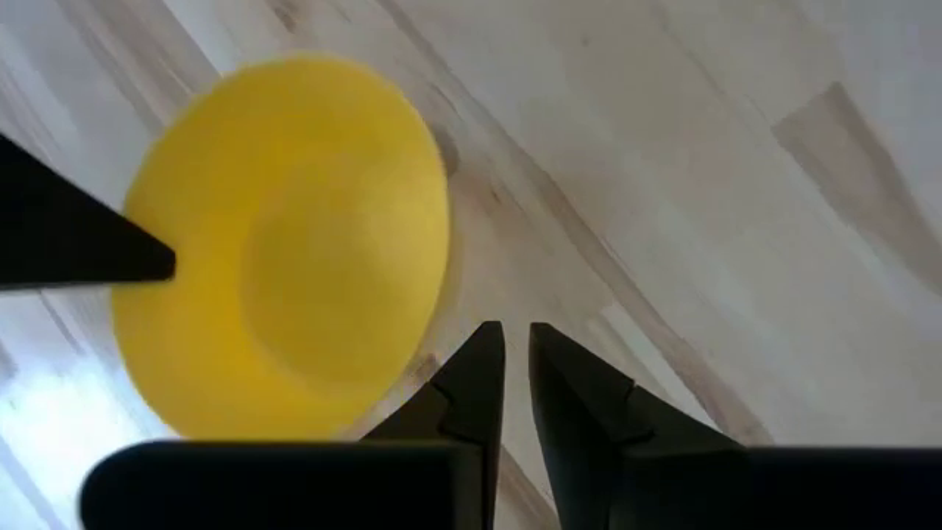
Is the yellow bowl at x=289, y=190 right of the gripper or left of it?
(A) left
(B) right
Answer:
(A)
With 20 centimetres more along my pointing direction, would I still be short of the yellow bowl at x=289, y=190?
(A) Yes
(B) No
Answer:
(B)
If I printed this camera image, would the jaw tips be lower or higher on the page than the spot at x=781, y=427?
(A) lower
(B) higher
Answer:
(B)
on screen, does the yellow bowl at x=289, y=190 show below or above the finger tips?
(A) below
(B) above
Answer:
(B)
